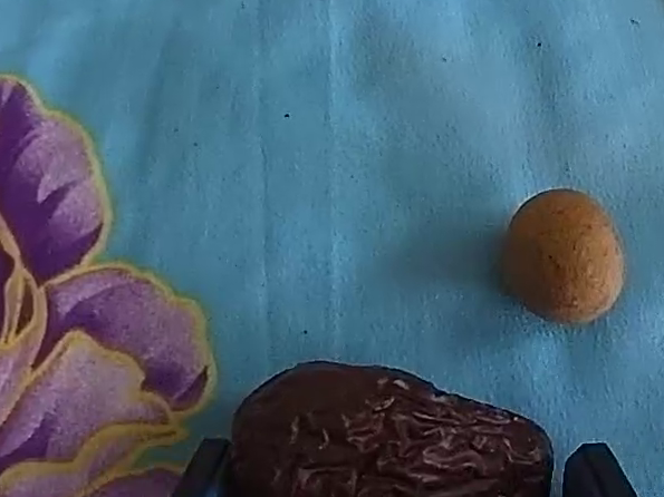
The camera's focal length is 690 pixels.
If you stood in front of the camera looking at it, would the small brown round fruit at x=563, y=255 be on your right?
No.
If I crop a thin strip at a time from the left side, which of the small brown round fruit at x=563, y=255 or the dark wrinkled fruit at x=376, y=481 stays in the picture longer?
The small brown round fruit.
